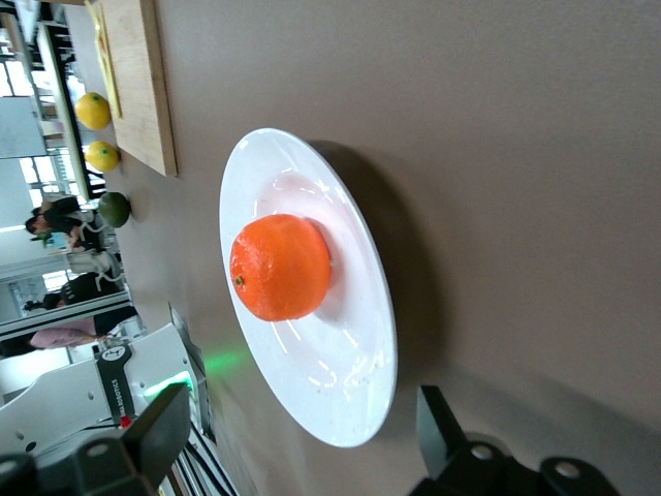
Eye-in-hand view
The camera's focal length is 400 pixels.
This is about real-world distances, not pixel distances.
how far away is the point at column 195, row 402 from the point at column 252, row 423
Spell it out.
Nine inches.
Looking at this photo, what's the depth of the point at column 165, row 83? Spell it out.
Nineteen inches.
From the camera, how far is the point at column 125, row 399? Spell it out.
Twenty-five inches.
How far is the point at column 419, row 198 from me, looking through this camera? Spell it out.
Eight inches.
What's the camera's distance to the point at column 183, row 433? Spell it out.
Six inches.
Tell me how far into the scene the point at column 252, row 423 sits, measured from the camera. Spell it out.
Twenty inches.
